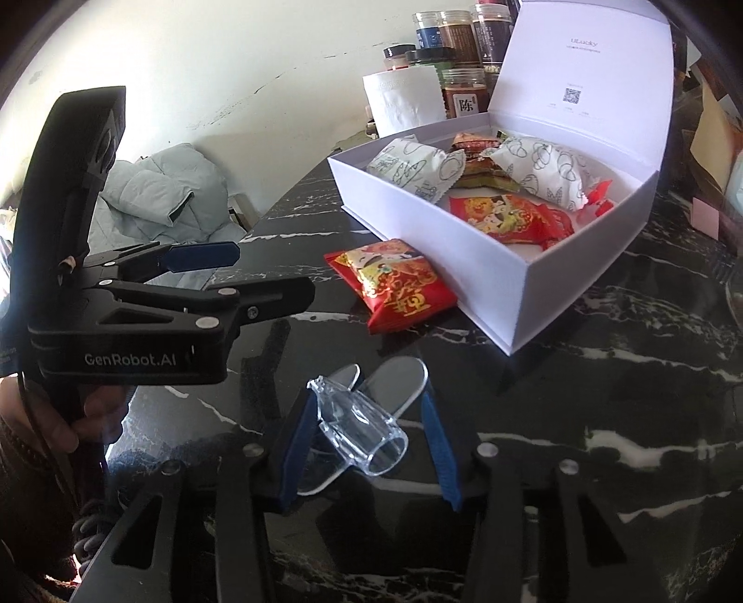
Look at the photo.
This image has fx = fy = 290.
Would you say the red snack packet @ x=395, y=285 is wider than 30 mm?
Yes.
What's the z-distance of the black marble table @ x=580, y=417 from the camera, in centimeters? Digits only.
10.2
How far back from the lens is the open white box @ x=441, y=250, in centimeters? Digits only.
14.9
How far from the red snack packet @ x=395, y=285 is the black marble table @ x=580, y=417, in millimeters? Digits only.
118
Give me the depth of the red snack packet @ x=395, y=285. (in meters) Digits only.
0.152
